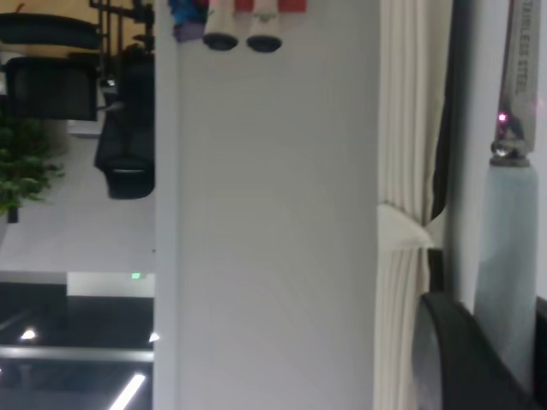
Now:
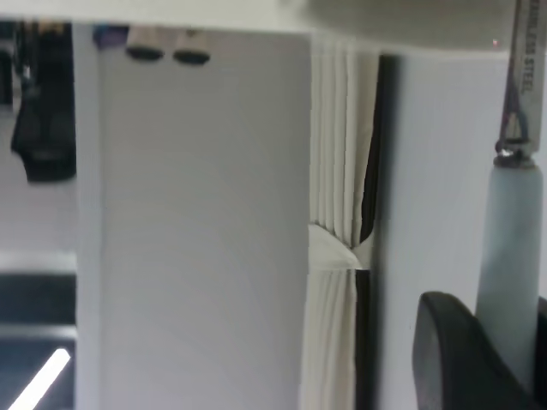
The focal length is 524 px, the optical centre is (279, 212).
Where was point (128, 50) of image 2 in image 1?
[205, 40]
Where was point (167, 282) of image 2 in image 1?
[238, 267]
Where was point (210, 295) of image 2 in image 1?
[279, 280]
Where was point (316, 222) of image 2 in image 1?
[385, 201]
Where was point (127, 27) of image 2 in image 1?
[205, 18]
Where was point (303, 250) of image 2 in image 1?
[372, 236]
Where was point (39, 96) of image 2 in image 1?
[121, 110]
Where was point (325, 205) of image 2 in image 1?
[395, 182]
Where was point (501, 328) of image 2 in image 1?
on the gripper
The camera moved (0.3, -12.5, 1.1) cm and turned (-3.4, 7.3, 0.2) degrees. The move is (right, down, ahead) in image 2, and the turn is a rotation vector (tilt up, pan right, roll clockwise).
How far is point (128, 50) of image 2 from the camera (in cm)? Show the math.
Match in image 1: (205, 40)
Lens distortion: small
Corrected for the turn = (205, 40) rotated by (3.4, -7.3, -0.2) degrees = (132, 0)
Shift in y = 0 − 50 = -50 px
Pixels from centre = 0 − 212 = -212 px
Depth = (focal length × move down − pixels from centre × move ahead) ÷ shift = (524 × (-12.5) − (-212) × 1.1) ÷ (-50) = (-6550 − (-233.2)) ÷ (-50) = -6316.8 ÷ (-50) = 126.3 cm
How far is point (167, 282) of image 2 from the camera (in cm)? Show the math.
Match in image 1: (238, 267)
Lens distortion: small
Corrected for the turn = (238, 267) rotated by (3.4, -7.3, -0.2) degrees = (170, 237)
Shift in y = 237 − 282 = -45 px
Pixels from centre = 237 − 212 = 25 px
Depth = (focal length × move down − pixels from centre × move ahead) ÷ shift = (524 × (-12.5) − 25 × 1.1) ÷ (-45) = (-6550 − 27.5) ÷ (-45) = -6577.5 ÷ (-45) = 146.2 cm
